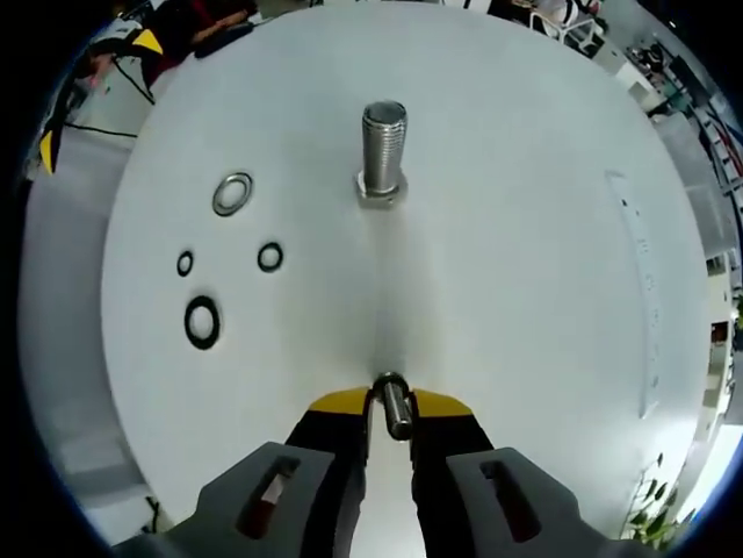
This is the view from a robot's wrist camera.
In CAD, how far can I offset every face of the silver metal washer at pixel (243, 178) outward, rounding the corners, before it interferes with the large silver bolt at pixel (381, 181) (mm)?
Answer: About 75 mm.
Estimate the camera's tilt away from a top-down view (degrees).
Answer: About 10°.
